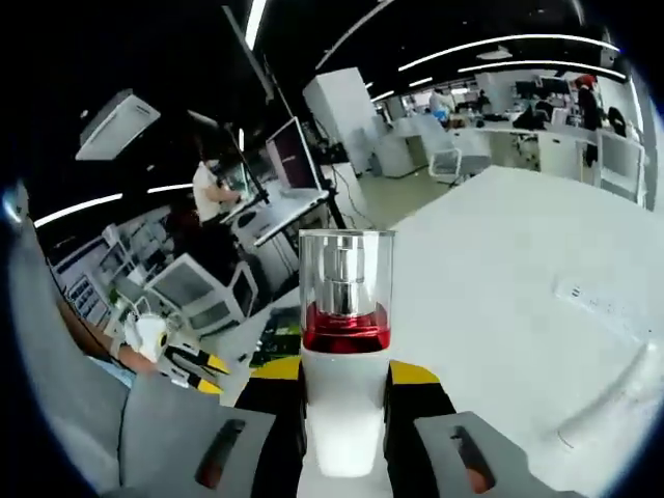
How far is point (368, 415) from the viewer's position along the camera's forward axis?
0.09 meters

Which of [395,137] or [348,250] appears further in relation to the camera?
[395,137]

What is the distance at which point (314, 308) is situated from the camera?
8.7 cm

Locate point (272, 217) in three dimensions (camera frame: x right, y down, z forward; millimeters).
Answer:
(-232, -136, 661)

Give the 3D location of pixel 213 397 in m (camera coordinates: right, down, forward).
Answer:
(-0.261, 0.271, 0.312)

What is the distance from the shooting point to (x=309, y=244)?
8.5 cm

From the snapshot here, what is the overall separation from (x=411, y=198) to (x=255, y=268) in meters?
1.99

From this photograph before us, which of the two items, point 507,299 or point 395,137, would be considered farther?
point 395,137

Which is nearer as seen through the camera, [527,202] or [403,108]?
[527,202]

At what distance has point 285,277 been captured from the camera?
185.4cm

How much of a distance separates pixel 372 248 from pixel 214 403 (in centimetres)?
44.0

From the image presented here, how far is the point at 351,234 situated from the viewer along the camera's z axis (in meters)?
0.08

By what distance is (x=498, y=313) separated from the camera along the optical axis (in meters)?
0.26

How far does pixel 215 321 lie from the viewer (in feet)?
3.77

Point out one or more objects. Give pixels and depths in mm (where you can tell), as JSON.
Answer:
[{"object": "white bottle", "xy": [343, 410], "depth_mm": 83}, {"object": "clear cap", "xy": [347, 275]}, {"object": "white table", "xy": [519, 270], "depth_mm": 300}]

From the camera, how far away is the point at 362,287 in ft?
0.28

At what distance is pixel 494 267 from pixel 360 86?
15.954 feet

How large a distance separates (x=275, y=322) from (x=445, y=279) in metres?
0.35
